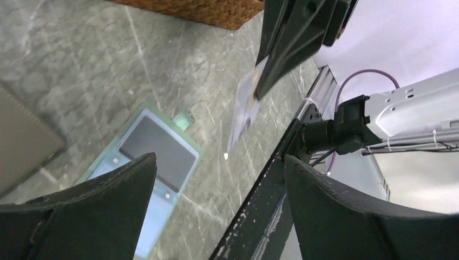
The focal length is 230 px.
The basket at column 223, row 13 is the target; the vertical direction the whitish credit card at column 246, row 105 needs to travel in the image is up.
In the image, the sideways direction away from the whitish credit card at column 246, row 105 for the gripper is left.
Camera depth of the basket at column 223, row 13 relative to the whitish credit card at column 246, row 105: farther.
